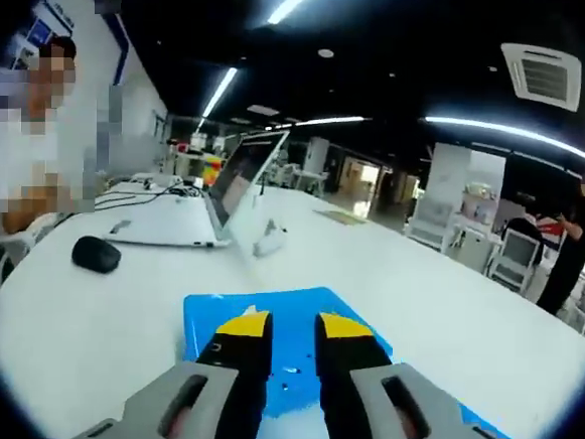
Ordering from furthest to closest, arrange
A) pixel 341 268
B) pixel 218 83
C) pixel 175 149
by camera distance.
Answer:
pixel 218 83 > pixel 175 149 > pixel 341 268

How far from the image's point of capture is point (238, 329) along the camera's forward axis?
0.082 metres

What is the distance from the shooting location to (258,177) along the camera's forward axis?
37.7 cm

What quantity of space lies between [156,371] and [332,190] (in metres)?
4.980

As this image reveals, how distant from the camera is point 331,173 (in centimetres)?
490.1

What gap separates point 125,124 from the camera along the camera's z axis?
2.596m

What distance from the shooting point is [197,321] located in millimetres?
154

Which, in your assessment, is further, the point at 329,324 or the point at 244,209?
the point at 244,209

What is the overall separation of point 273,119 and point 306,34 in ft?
9.708

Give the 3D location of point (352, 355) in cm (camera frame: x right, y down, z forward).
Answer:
(2.3, 5.3, 6.8)

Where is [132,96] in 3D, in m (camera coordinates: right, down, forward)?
(-2.869, -2.181, 2.503)

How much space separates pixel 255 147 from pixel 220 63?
3.810 m

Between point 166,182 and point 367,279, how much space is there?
0.867 metres

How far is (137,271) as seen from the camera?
250mm

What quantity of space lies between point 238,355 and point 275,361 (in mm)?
144

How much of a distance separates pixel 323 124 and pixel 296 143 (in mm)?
816

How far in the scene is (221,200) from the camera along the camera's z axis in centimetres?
49.1

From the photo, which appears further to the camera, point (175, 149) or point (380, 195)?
point (380, 195)

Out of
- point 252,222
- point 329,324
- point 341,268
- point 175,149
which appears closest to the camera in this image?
point 329,324

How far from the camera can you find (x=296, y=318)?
23.0 cm

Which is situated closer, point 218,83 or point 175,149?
point 175,149

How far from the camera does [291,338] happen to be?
0.213m

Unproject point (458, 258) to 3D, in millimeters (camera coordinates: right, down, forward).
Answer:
(2130, 513, 2092)
